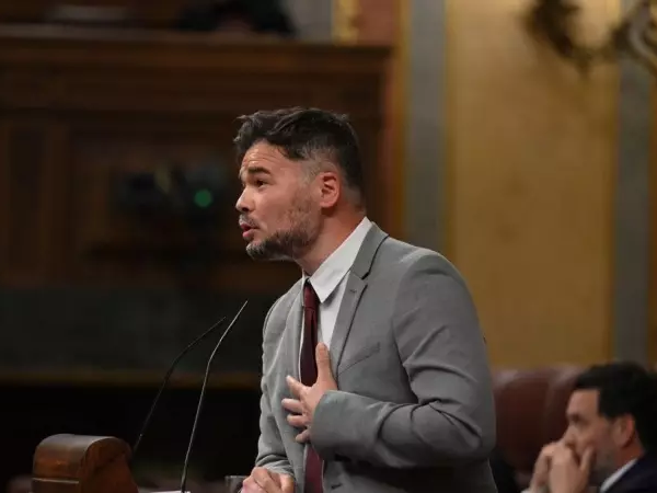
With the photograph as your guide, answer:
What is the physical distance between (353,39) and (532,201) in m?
1.11

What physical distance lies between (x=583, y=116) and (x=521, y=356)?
112 cm

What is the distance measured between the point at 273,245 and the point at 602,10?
962 centimetres

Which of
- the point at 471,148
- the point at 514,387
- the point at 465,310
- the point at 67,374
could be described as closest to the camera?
the point at 465,310

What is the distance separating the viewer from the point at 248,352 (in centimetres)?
1127

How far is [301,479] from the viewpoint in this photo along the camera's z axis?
4.46 meters

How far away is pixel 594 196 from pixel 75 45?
10.8 feet

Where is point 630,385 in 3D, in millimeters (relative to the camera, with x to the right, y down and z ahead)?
(692, 318, 7071)

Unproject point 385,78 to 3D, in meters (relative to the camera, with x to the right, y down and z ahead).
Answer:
(0.22, -0.65, 11.95)

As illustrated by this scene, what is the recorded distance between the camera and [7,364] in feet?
36.7

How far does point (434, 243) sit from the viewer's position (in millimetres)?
13811

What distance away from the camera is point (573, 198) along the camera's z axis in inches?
549

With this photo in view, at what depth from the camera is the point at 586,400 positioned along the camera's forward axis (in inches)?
285

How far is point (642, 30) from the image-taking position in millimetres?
13524

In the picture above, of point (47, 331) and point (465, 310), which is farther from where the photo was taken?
point (47, 331)

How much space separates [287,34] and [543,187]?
81.1 inches

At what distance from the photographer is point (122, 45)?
11609 mm

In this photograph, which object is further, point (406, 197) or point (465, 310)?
point (406, 197)

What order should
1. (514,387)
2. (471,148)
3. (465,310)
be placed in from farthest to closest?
(471,148) > (514,387) > (465,310)

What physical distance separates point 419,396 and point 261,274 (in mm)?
7405

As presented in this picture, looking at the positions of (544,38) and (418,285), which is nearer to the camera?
(418,285)

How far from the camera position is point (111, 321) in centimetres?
1132

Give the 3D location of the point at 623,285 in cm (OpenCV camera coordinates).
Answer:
(134, 18, 1402)
